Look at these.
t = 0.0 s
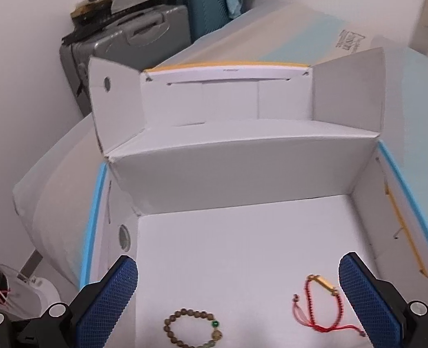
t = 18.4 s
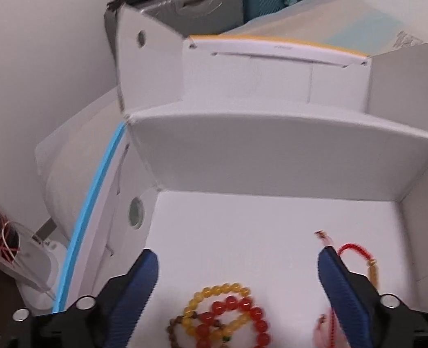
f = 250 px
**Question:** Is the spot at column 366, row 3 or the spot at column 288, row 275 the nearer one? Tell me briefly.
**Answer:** The spot at column 288, row 275, it seems.

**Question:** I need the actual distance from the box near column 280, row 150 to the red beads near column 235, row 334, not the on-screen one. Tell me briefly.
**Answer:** My estimate is 18.6 cm.

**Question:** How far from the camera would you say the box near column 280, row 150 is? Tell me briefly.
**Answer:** Roughly 23.9 cm.

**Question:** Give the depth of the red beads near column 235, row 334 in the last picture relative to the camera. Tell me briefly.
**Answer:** The red beads near column 235, row 334 in the last picture sits about 20.4 cm away.

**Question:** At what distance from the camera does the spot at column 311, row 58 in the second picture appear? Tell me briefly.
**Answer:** Somewhere near 38.2 cm.

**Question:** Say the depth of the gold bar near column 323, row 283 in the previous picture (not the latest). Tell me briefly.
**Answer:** The depth is 26.5 cm.

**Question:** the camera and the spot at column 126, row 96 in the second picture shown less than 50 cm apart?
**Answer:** yes

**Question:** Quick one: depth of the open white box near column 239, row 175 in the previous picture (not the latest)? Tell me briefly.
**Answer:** Close to 30.4 cm.

